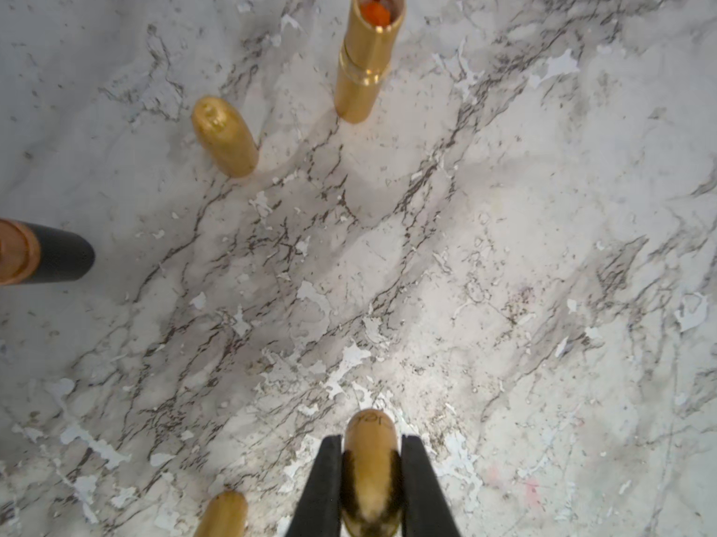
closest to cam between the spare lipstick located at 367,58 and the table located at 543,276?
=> the spare lipstick
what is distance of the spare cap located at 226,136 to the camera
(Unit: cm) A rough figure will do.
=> around 11 centimetres
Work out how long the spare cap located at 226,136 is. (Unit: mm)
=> around 36 millimetres
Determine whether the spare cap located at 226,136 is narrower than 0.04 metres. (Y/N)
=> Y
